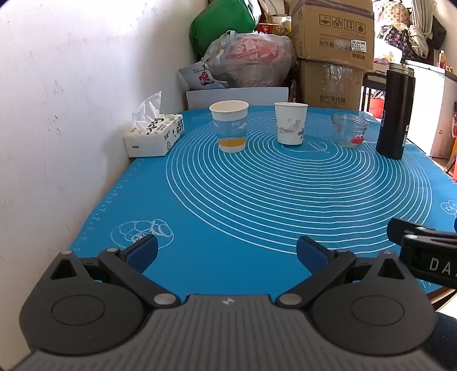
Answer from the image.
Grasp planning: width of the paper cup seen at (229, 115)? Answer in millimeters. 57 millimeters.
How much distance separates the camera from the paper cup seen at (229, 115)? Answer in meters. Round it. 0.34 meters.
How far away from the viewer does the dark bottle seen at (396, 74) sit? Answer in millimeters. 264 millimeters.
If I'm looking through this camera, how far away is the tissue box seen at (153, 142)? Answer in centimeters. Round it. 38 centimeters.
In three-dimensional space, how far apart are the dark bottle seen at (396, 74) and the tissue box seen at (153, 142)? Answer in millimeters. 487 millimeters.
